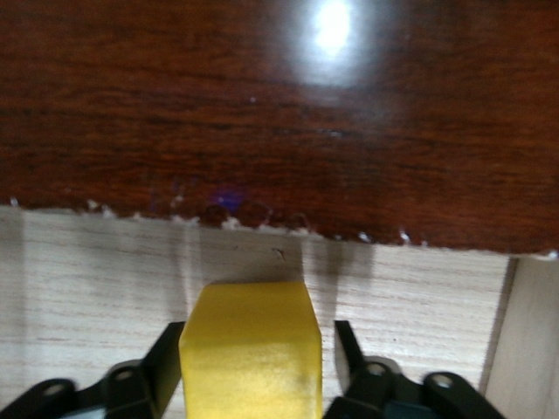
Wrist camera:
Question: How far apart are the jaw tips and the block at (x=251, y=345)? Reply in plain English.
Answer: The block at (x=251, y=345) is located 5.4 centimetres from the end effector's fingertips.

